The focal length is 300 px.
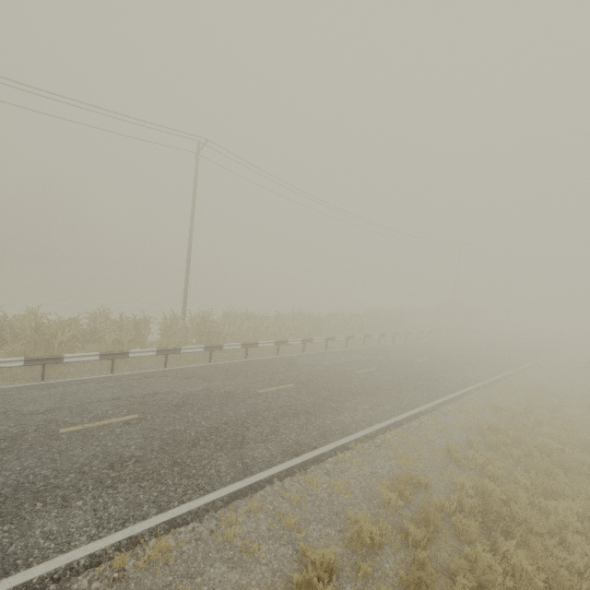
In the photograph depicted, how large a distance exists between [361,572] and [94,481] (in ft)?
17.6

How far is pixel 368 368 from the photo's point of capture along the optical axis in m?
15.9

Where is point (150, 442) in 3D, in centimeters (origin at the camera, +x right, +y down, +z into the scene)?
(-360, 369, 735)

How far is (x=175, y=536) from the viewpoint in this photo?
208 inches

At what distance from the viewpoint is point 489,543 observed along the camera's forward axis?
6215 mm

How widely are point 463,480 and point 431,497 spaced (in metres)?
0.88

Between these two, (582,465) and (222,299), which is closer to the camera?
(582,465)

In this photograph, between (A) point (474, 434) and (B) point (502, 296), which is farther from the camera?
(B) point (502, 296)

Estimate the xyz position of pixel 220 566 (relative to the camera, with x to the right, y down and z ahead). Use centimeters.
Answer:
(-123, 451, 490)

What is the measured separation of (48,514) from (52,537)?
0.51m

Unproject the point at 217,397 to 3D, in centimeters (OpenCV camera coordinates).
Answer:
(-268, 354, 1016)

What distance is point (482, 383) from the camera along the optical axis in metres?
16.4

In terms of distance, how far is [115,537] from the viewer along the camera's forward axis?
497cm

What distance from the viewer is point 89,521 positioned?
5.16 meters

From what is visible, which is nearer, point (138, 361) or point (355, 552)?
point (355, 552)

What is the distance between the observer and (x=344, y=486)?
7164mm

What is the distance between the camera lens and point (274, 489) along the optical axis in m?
6.73

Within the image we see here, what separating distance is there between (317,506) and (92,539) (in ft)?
13.7

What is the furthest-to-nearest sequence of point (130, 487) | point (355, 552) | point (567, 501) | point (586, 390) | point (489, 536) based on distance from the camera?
point (586, 390)
point (567, 501)
point (489, 536)
point (130, 487)
point (355, 552)

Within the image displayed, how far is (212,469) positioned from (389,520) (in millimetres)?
4044

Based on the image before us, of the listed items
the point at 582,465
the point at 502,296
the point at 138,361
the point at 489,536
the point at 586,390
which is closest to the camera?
the point at 489,536

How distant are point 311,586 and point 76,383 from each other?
30.9 feet
